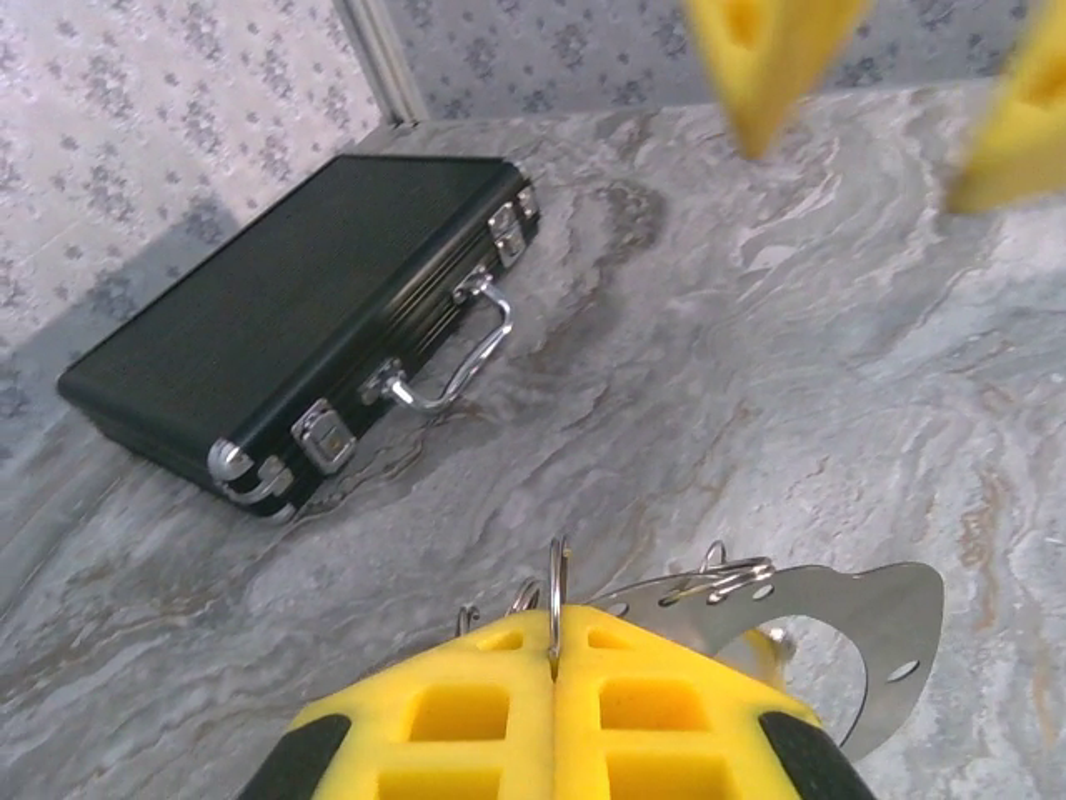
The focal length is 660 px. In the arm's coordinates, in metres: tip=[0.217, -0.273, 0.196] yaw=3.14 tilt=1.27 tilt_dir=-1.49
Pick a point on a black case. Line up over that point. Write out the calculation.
Black case: pixel (250, 379)
Where the gripper would land: below the picture
Offset right in the picture: about -0.200 m
Offset up in the picture: about 0.230 m
Picture right, in the arm's axes = (cos(yaw), sin(yaw)) = (cos(3.14), sin(3.14)) = (-1.000, 0.002)
Picture up, in the arm's axes = (-sin(yaw), cos(yaw)) = (-0.002, -1.000)
Move = offset right * picture right + offset up * picture up = -0.200 * (-1.000, 0.002) + 0.230 * (-0.002, -1.000) = (0.200, -0.230) m
Target = tip + move = (0.217, -0.273) + (0.200, -0.230) = (0.417, -0.503) m
Distance to move = sqrt(0.200^2 + (-0.230)^2) = 0.305 m
Lined up to begin with (within 0.02 m)? 0.305 >= 0.02, so no
